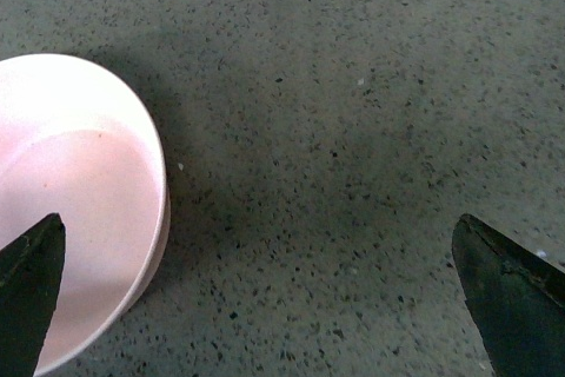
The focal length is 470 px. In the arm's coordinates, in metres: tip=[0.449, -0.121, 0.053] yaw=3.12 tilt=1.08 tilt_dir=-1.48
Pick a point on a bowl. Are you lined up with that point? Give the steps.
Bowl: at (38, 134)
Where the gripper would land if lowered straight down: (285, 304)
Error right in the image ≈ -0.111 m
Error up in the image ≈ 0.075 m
Image right, in the arm's axes = (cos(yaw), sin(yaw)) = (cos(3.12), sin(3.12)) = (-1.000, 0.022)
Image up, in the arm's axes = (-sin(yaw), cos(yaw)) = (-0.022, -1.000)
Move = error right × image right + error up × image up = -0.111 × (-1.000, 0.022) + 0.075 × (-0.022, -1.000) = (0.109, -0.077) m
New position = tip + move = (0.449, -0.121) + (0.109, -0.077) = (0.558, -0.198) m
Length of the move = √(0.109² + (-0.077)²) = 0.133 m
Lined up (within 0.02 m)? 0.133 ≥ 0.02, so no
